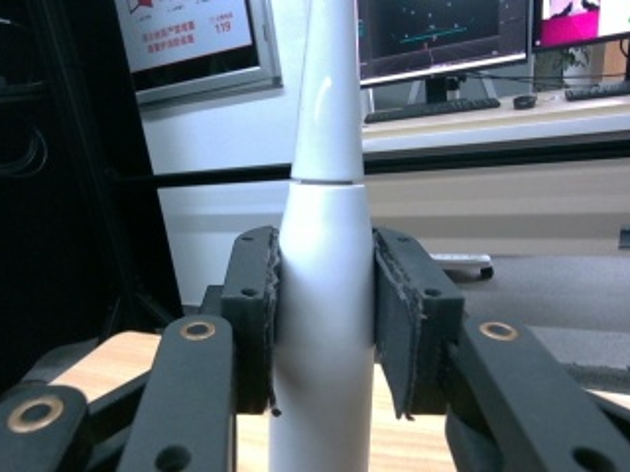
Q: Which object has the greater depth, point 195,351 or point 138,42?
A: Point 138,42.
Q: How far does the camera sit from point 623,227?
A: Roughly 1.15 meters.
Q: I'd like the distance from the camera to point 615,38.
A: Roughly 1.33 meters.
Q: Which of point 89,154 and point 241,221 is at the front, depth-wise?
A: Point 89,154.
Q: How far from the camera would you say point 184,65 is?
A: Roughly 1.42 meters.
Q: Measure point 89,154 to point 615,38, straight line.
A: Roughly 1.65 meters.
Q: Estimate, in the real 3D scene, the distance from point 623,227 to point 138,42.
A: Roughly 1.58 meters.
